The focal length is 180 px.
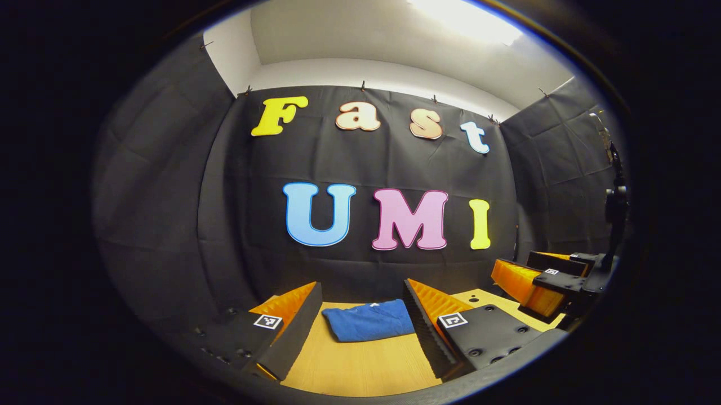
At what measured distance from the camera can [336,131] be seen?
84.1 centimetres

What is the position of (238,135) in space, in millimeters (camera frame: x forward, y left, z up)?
(783, 696, 472)

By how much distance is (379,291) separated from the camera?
76.4cm

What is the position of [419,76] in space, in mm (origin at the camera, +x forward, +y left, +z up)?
(980, -464, 1153)

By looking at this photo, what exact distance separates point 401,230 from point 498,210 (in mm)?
644

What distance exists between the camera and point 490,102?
3.183ft

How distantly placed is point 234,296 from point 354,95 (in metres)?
1.432

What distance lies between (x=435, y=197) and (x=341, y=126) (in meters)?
0.629

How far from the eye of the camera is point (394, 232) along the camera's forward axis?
79.9cm

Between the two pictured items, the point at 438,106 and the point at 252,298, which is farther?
the point at 438,106

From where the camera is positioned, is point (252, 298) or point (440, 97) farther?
point (440, 97)

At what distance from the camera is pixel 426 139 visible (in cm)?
88.8

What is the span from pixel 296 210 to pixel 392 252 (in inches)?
19.02

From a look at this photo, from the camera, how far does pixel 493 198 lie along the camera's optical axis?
84.2 cm

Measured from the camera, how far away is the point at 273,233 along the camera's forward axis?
0.752 metres

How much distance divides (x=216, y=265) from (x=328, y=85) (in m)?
1.337

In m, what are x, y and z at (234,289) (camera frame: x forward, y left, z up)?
(0.643, 0.626, -0.468)

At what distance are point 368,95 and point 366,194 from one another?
0.713 metres

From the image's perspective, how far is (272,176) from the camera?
2.565 feet

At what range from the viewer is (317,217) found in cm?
77.6
